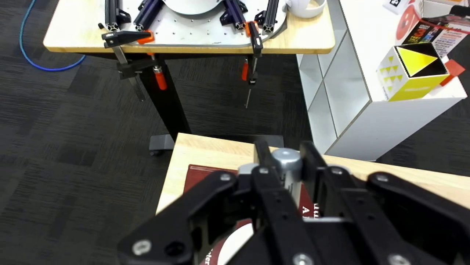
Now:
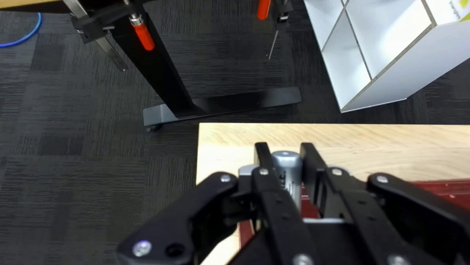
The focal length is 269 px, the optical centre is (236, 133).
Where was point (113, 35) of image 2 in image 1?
[140, 77]
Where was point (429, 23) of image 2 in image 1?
[368, 99]
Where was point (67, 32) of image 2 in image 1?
[103, 67]
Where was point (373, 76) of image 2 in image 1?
[338, 135]
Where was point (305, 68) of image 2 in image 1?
[292, 123]
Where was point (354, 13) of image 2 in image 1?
[329, 84]
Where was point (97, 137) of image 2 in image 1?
[108, 154]
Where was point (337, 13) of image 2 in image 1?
[319, 83]
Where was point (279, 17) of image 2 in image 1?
[250, 81]
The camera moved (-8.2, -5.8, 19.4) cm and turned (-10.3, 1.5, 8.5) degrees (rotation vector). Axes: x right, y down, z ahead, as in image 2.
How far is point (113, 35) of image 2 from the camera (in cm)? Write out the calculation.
In image 1: (140, 77)
Lens distortion: small
With the camera's turn undone = (140, 77) rotated by (10.3, -1.5, -8.5) degrees = (115, 40)
Disparity in y = 40 - 35 = 5 px, too small to triangulate
Depth ≈ 52.8 cm
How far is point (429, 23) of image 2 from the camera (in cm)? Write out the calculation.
In image 1: (368, 99)
Lens distortion: small
With the camera's turn undone = (368, 99) rotated by (10.3, -1.5, -8.5) degrees = (355, 29)
Disparity in x = 355 - 429 = -74 px
Pixels from centre = 355 - 236 = 119 px
Depth = (focal length × move right - pixels from centre × move ahead) / disparity = (269 × (-8.2) - 119 × 19.4) / (-74) = (-2205.8 - 2308.6) / (-74) = -4514.4 / (-74) = 61.0 cm
